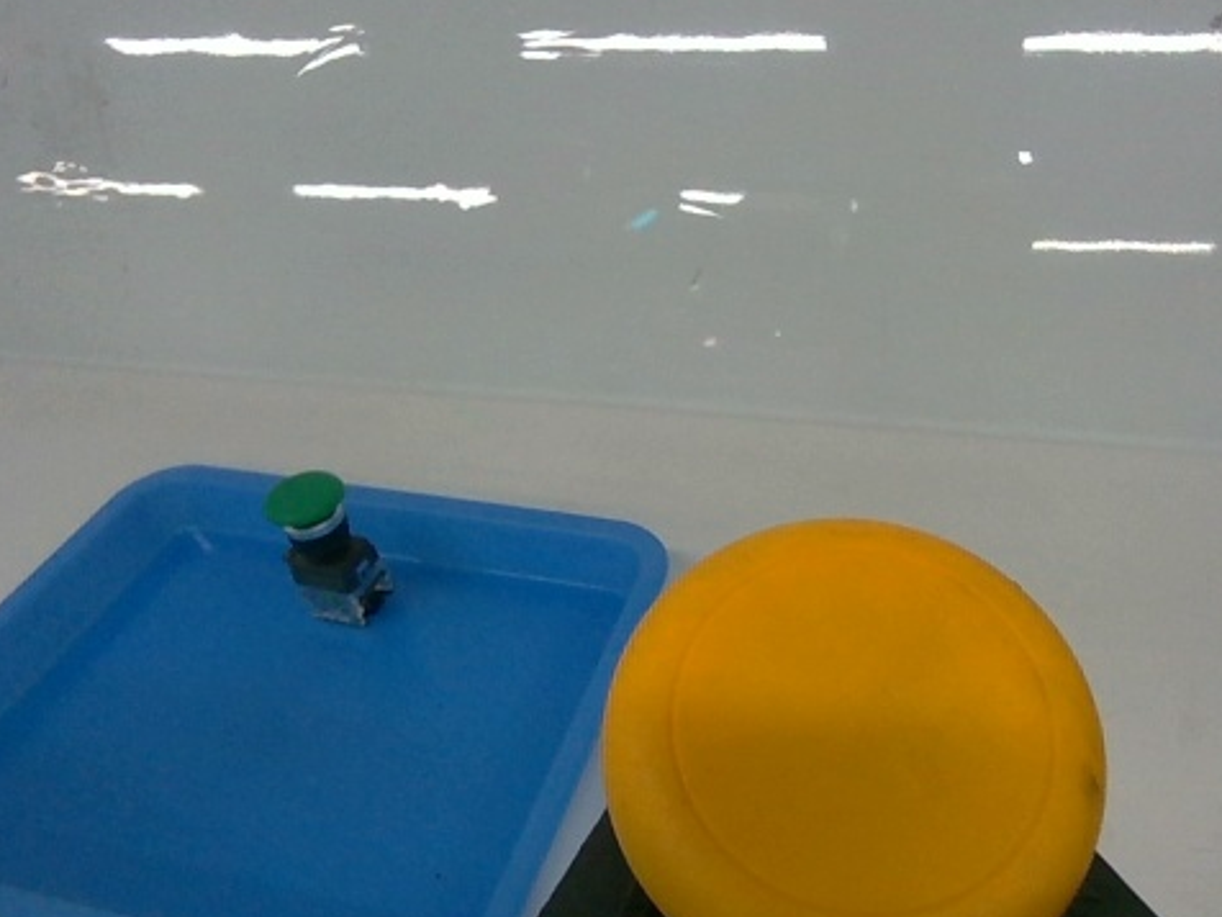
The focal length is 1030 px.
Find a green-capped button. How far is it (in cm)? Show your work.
Location: (299, 502)
Endpoints: (268, 499), (342, 499)
Span in pixels = 342 − 268 = 74 px
Physical span ≈ 3.6 cm
Depth = focal length × physical span ÷ span in pixels = 1030 × 3.6 ÷ 74 = 50.1 cm
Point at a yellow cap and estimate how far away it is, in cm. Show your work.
Location: (858, 771)
Endpoints: (604, 764), (1102, 764)
Span in pixels = 1102 − 604 = 498 px
Physical span ≈ 3.6 cm
Depth = focal length × physical span ÷ span in pixels = 1030 × 3.6 ÷ 498 = 7.4 cm
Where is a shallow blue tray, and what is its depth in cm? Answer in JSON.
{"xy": [175, 771], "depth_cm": 46.4}
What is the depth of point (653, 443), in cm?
62.1
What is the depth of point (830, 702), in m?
0.074
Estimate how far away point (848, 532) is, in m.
0.083
